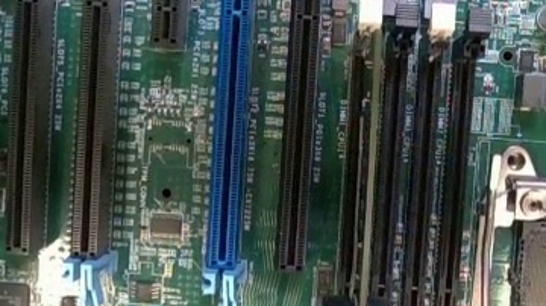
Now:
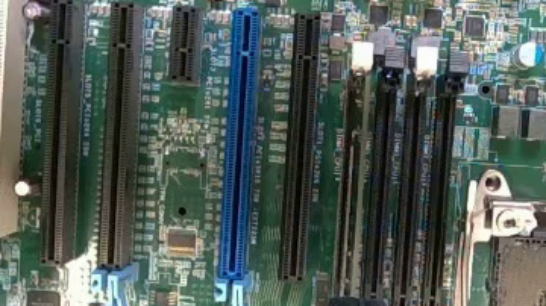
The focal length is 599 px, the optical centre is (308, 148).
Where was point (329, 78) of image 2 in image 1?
[332, 42]
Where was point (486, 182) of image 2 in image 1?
[508, 160]
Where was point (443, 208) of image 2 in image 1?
[460, 189]
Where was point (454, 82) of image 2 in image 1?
[473, 45]
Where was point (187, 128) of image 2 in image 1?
[172, 99]
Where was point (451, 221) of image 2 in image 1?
[469, 204]
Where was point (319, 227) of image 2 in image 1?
[320, 211]
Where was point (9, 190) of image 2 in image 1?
out of view
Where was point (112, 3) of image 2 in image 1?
out of view
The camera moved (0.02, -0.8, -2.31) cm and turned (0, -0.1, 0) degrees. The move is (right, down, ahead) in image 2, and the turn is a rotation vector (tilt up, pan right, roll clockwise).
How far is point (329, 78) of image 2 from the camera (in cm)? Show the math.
In image 1: (332, 42)
Lens distortion: small
With the camera's turn undone = (332, 42) rotated by (0, 0.1, 0) degrees = (333, 42)
Disparity in y = 42 − 78 = -36 px
Pixels from centre = 42 − 148 = -106 px
Depth = (focal length × move down − pixels from centre × move ahead) / disparity = (599 × (-0.8) − (-106) × (-2.31)) / (-36) = (-479.2 − 244.86) / (-36) = -724.06 / (-36) = 20.1 cm
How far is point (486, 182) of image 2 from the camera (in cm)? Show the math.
In image 1: (508, 160)
Lens distortion: small
With the camera's turn undone = (508, 160) rotated by (0, 0.1, 0) degrees = (509, 160)
Disparity in x = 509 − 486 = 23 px
Pixels from centre = 509 − 308 = 201 px
Depth = (focal length × move right − pixels from centre × move ahead) / disparity = (599 × 0.02 − 201 × (-2.31)) / 23 = (11.98 − (-464.31)) / 23 = 476.29 / 23 = 20.7 cm
